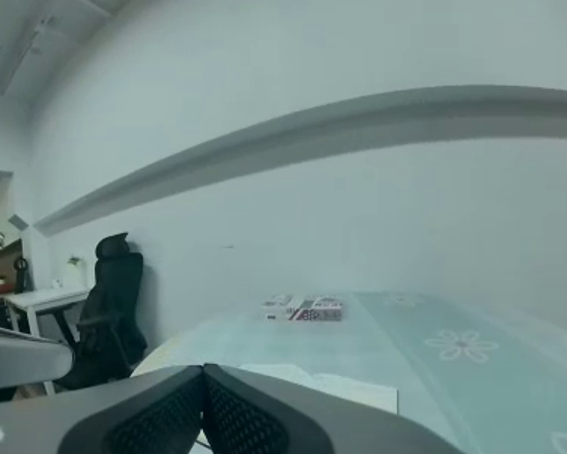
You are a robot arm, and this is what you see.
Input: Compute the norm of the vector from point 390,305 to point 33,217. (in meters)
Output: about 3.02 m
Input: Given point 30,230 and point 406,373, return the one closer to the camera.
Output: point 406,373
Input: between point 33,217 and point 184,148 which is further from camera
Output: point 33,217
